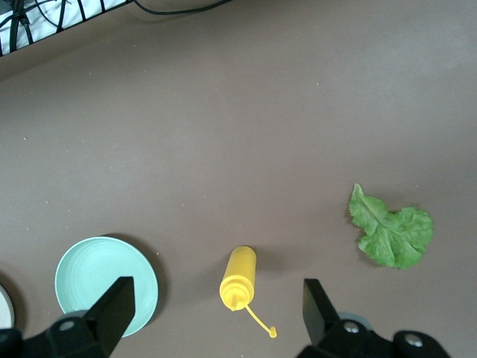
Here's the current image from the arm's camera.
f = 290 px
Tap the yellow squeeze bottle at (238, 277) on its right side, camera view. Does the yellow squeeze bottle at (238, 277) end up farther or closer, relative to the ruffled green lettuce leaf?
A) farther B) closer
A)
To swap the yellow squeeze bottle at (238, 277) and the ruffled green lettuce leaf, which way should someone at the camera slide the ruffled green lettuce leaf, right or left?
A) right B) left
B)
